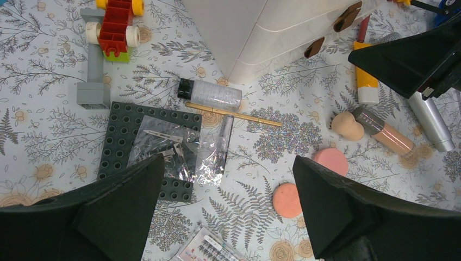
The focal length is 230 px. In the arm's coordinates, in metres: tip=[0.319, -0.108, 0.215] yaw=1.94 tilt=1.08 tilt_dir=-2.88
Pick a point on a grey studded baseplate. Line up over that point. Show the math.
Grey studded baseplate: at (127, 114)
Going straight down, the gripper lands at: (202, 171)
Error right in the image ~ -0.106 m
Error up in the image ~ 0.076 m
Image right, in the arm's axes = (cos(yaw), sin(yaw)) = (cos(1.94), sin(1.94)) = (-0.361, 0.933)
Image up, in the arm's axes = (-sin(yaw), cos(yaw)) = (-0.933, -0.361)
Move = error right * image right + error up * image up = -0.106 * (-0.361, 0.933) + 0.076 * (-0.933, -0.361) = (-0.033, -0.126) m
Target = tip + move = (0.319, -0.108) + (-0.033, -0.126) = (0.286, -0.234) m
Distance to move = sqrt((-0.033)**2 + (-0.126)**2) = 0.130 m
Lined up before the move (within 0.02 m)? 0.130 >= 0.02, so no
